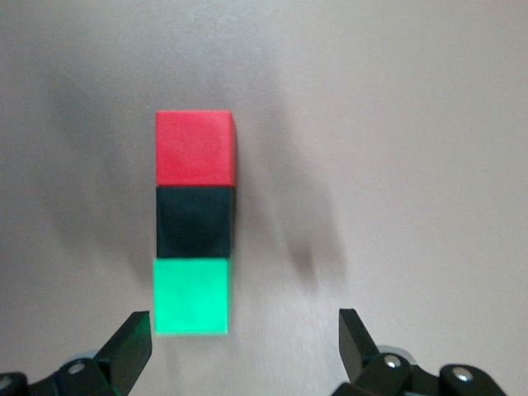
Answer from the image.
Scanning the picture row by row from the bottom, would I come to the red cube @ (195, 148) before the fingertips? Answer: no
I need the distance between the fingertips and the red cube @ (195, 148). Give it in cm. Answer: 9
